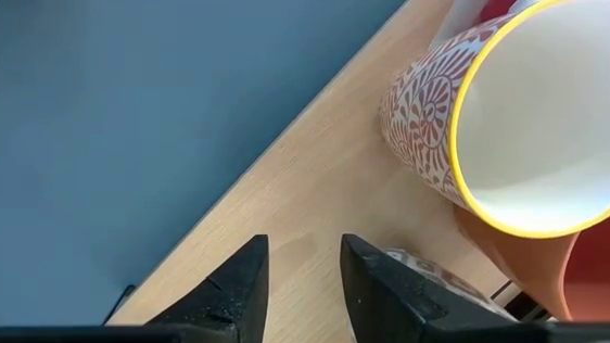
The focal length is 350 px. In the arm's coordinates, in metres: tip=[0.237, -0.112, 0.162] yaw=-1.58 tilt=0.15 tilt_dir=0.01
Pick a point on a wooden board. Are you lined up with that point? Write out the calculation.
Wooden board: at (313, 206)
Spot straight below the gripper: (298, 181)
Gap right in the image ~ 0.010 m
Gap up in the image ~ -0.017 m
Image right, in the arm's axes = (cos(yaw), sin(yaw)) = (cos(-1.58), sin(-1.58)) = (-0.009, -1.000)
Image up, in the arm's axes = (-sin(yaw), cos(yaw)) = (1.000, -0.009)
Move = gap right * image right + gap up * image up = 0.010 * (-0.009, -1.000) + (-0.017) * (1.000, -0.009) = (-0.017, -0.010) m
New position = tip + move = (0.237, -0.112) + (-0.017, -0.010) = (0.220, -0.122) m
Distance to move = sqrt((-0.017)**2 + (-0.010)**2) = 0.01972 m
Lined up (within 0.02 m)? 0.01972 < 0.02, so yes
